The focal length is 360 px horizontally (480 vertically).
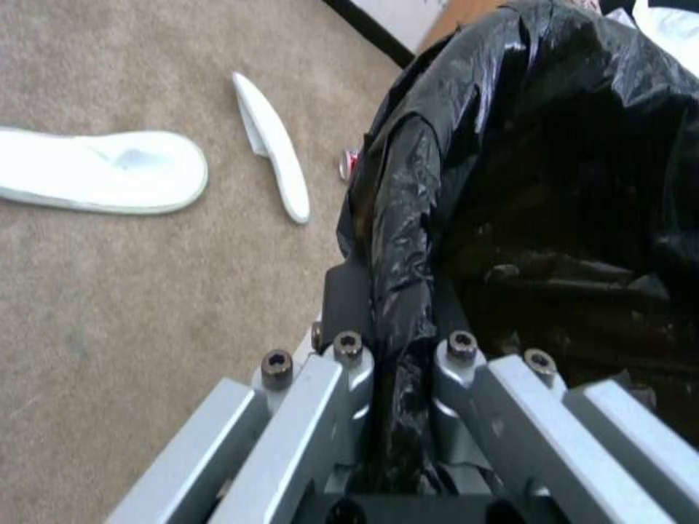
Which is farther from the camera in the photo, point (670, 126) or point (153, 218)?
point (153, 218)

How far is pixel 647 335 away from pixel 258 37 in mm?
847

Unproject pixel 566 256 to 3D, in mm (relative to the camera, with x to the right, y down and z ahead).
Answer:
(117, -1, 189)

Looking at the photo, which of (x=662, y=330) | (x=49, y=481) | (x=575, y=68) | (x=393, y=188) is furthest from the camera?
(x=49, y=481)

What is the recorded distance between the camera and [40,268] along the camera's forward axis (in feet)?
1.34

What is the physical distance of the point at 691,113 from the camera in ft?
0.51

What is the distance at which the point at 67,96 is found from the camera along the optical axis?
503 millimetres

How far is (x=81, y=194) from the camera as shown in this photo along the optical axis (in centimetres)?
44.5

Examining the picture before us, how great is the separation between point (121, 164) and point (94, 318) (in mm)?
165

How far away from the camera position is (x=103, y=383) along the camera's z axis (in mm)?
401

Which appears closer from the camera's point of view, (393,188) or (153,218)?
(393,188)

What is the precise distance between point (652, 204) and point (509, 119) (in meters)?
0.09

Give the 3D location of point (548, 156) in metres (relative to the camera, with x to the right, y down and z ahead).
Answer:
(0.094, -0.037, 0.167)

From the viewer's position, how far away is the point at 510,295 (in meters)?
0.19

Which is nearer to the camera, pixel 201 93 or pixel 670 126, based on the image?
pixel 670 126

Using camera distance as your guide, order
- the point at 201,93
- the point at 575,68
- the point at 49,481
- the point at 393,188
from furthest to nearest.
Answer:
1. the point at 201,93
2. the point at 49,481
3. the point at 575,68
4. the point at 393,188

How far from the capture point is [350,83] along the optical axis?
98.7cm

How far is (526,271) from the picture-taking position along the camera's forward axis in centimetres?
18.8

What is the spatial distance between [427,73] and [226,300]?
46.4cm

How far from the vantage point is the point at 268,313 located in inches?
22.05

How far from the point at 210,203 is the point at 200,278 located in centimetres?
10.7

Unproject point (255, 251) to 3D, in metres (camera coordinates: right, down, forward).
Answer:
(-0.156, -0.011, 0.591)

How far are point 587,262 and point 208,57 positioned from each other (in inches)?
28.40
